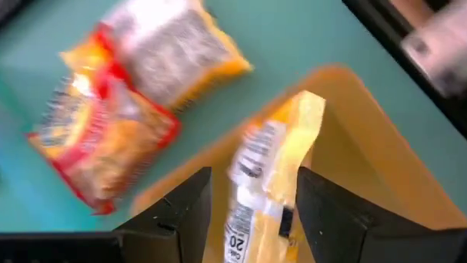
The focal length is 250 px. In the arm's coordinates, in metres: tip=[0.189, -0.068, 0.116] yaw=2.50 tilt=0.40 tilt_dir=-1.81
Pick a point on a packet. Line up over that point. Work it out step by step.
Packet: at (104, 130)
Where the gripper would land: (261, 177)
Error right in the image ≈ -0.136 m
Error up in the image ≈ 0.025 m
Image right, in the arm's axes = (cos(yaw), sin(yaw)) = (cos(2.50), sin(2.50)) = (-0.801, 0.598)
Image up, in the arm's axes = (-sin(yaw), cos(yaw)) = (-0.598, -0.801)
Move = error right · image right + error up · image up = -0.136 · (-0.801, 0.598) + 0.025 · (-0.598, -0.801) = (0.094, -0.101) m
Goal = tip + move = (0.189, -0.068) + (0.094, -0.101) = (0.283, -0.169) m
Distance to move = √(0.094² + (-0.101)²) = 0.138 m
Lined up before moving (within 0.02 m)? 0.138 ≥ 0.02, so no
